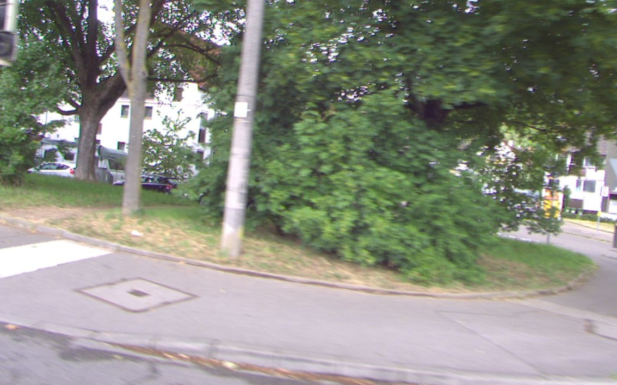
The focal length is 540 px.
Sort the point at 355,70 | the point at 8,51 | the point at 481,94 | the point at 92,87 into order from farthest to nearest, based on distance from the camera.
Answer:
1. the point at 92,87
2. the point at 355,70
3. the point at 481,94
4. the point at 8,51

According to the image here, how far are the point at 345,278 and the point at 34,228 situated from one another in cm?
466

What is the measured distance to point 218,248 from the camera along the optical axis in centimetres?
819

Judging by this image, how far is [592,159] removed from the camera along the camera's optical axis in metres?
14.4

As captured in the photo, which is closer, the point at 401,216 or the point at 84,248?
the point at 84,248

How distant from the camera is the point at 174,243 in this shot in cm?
836

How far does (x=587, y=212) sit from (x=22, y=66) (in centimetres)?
5741

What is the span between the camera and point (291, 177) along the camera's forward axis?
8.98 meters

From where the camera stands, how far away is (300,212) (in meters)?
8.81

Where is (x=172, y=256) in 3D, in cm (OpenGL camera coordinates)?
(-187, -85, -744)

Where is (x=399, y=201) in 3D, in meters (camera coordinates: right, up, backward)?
(1.43, -0.13, -8.41)

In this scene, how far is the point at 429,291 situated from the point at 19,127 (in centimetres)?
916

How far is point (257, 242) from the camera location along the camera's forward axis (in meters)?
9.41

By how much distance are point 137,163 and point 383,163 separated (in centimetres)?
440

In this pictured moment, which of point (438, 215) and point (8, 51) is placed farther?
point (438, 215)

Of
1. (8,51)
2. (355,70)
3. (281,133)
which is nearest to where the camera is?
(8,51)

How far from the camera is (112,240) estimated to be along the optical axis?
798 cm

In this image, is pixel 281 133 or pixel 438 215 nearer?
pixel 438 215

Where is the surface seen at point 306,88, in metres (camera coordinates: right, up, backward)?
(-0.04, 1.57, -8.41)

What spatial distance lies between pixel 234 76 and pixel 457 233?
467 centimetres

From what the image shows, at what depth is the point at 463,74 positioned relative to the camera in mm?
7655

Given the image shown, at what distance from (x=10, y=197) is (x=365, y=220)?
719cm

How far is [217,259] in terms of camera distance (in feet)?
24.9
